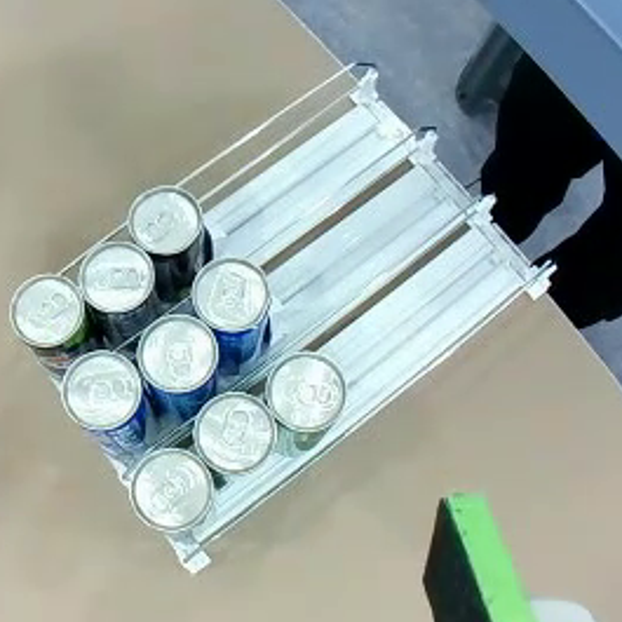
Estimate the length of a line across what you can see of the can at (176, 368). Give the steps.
Actual span: about 4.6 cm
Opposite edges: (142, 368), (214, 368)
Apparent span = 214 - 142 = 72 px
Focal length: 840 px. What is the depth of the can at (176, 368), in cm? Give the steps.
Distance = focal length * actual span / apparent span = 840 * 4.6 / 72 = 53.7 cm
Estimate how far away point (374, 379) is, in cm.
65.8
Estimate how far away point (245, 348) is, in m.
0.577
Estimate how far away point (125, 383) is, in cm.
52.7
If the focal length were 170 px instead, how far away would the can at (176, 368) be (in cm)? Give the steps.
Distance = focal length * actual span / apparent span = 170 * 4.6 / 72 = 10.9 cm
